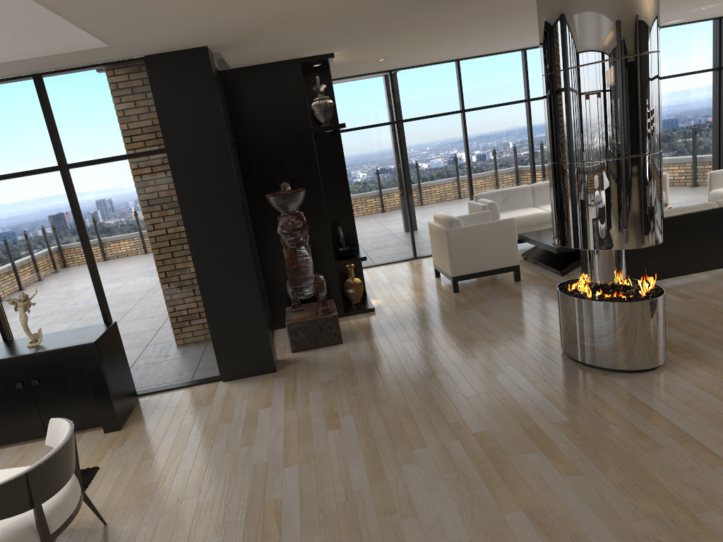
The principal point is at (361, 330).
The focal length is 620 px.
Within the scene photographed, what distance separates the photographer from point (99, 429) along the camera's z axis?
4.98 m

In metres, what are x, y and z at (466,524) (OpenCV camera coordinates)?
(0.51, 0.95, 3.04)

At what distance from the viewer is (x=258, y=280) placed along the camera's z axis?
215 inches

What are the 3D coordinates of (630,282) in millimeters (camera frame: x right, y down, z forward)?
(1986, -355, 4609)

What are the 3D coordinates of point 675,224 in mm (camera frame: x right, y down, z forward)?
(2874, -977, 5708)

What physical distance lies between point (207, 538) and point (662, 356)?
3236 millimetres

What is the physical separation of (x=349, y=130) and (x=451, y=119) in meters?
1.51

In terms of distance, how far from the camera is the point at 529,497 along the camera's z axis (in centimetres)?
317

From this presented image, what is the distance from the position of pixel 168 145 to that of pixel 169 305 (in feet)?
4.43

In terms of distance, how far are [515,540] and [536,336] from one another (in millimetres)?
2827

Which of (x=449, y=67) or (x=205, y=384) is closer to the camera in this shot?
(x=205, y=384)

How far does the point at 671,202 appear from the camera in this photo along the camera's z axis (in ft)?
32.3

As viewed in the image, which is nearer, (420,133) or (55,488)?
(55,488)

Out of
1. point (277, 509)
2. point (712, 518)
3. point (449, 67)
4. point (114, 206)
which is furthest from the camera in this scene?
point (449, 67)

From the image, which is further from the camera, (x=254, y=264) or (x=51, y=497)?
(x=254, y=264)

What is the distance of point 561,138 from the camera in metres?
4.23

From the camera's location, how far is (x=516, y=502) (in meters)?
3.14

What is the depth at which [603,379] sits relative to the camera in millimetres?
4369

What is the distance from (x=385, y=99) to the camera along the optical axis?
896 centimetres

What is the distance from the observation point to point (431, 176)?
30.6 ft

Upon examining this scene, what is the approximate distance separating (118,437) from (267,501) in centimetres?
180

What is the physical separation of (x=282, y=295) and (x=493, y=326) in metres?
2.38

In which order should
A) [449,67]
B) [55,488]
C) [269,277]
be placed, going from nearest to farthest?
[55,488]
[269,277]
[449,67]
